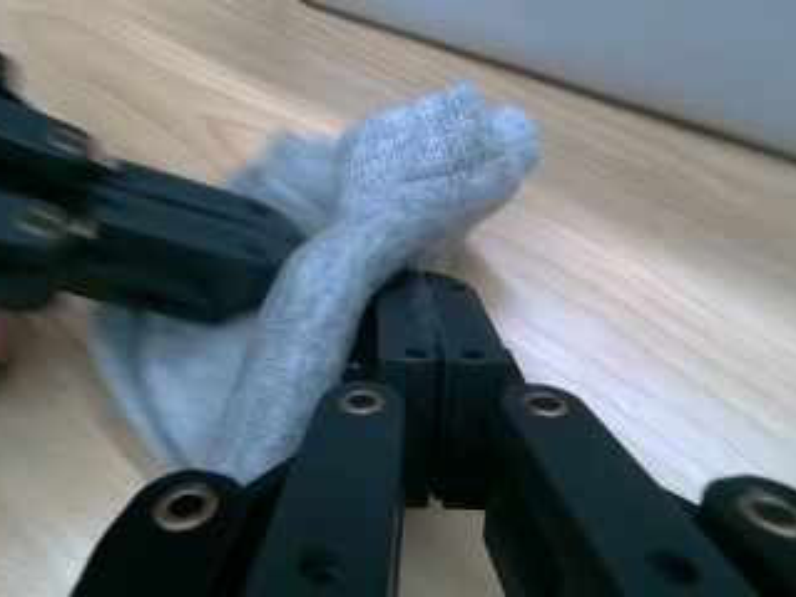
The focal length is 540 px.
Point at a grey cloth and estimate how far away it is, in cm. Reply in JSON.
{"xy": [389, 192], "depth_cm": 8.5}
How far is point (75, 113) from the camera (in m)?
0.187
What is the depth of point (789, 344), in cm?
11.6
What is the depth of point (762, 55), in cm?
12.4
